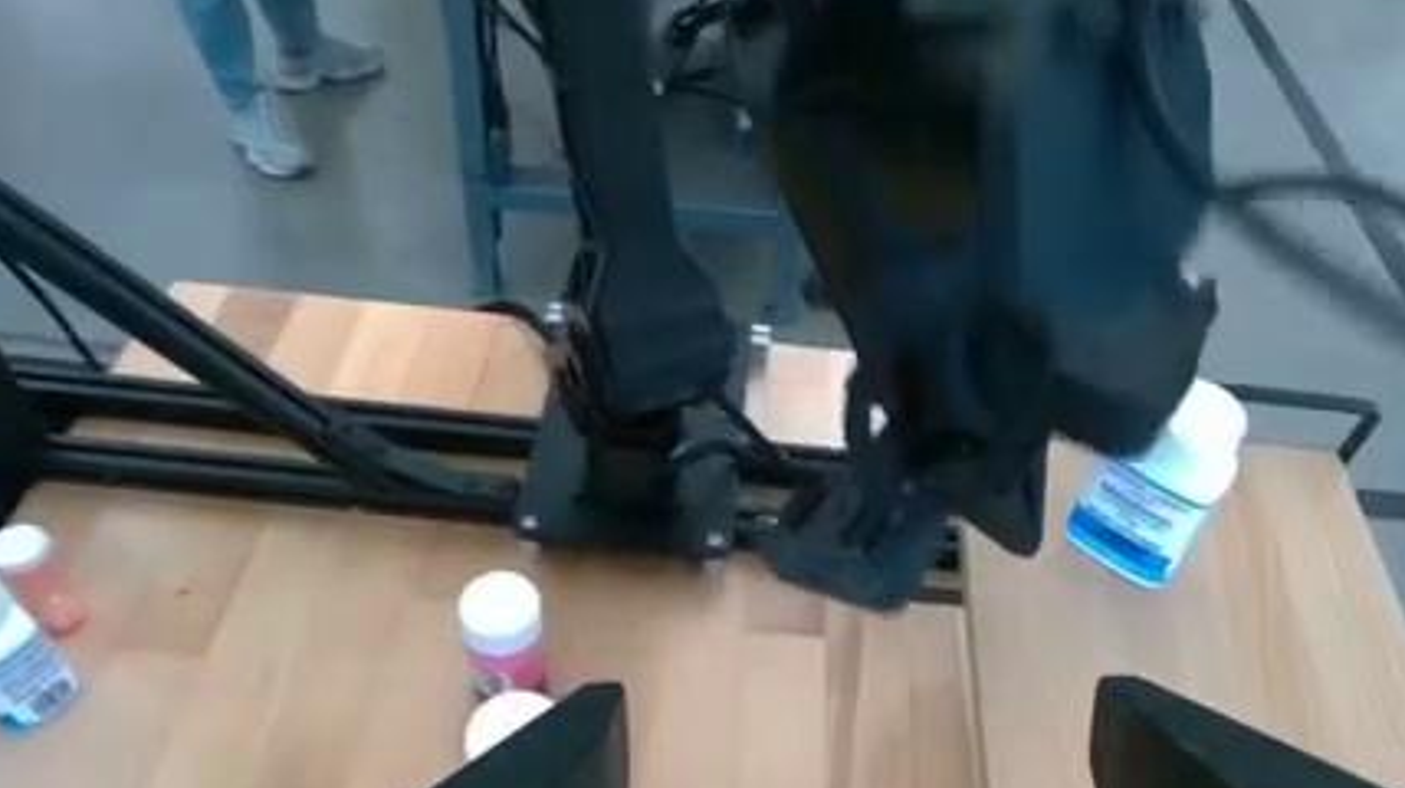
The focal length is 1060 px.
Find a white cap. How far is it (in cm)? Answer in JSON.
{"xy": [497, 605], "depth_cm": 50.0}
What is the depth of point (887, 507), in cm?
32.6
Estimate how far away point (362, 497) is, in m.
0.62
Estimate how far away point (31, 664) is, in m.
0.50
